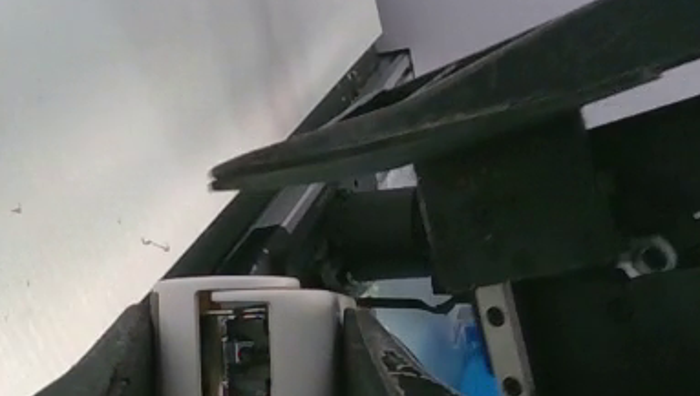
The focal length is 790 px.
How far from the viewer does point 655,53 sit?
17.3 cm

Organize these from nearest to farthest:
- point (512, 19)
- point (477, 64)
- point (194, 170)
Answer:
point (477, 64) → point (194, 170) → point (512, 19)

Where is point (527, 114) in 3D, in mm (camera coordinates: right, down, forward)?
(39, -19, 185)

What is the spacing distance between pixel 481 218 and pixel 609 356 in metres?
0.046

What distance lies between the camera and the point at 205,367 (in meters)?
0.124

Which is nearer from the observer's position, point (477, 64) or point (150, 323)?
point (150, 323)

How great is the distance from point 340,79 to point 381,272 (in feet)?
0.582

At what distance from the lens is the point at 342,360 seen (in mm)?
129

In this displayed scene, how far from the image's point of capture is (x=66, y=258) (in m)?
0.299

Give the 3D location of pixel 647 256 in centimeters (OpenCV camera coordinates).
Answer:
(7.0, 1.4, 19.4)

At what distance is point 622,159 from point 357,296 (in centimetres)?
38.6

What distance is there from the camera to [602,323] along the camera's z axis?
0.197 m

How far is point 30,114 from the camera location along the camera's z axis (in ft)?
0.946

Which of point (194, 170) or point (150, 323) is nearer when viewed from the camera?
point (150, 323)

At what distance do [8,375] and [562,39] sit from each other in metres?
0.209

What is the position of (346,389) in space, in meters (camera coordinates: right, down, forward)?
(-0.001, 0.031, 0.126)

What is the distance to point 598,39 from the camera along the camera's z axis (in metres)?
0.176

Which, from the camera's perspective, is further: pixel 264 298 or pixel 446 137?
pixel 446 137

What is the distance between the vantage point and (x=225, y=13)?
0.448 metres

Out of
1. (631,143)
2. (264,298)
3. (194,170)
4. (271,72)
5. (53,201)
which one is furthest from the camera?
(271,72)

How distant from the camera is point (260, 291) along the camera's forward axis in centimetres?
12.6

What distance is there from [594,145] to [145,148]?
0.221 meters

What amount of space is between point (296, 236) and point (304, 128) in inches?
3.59
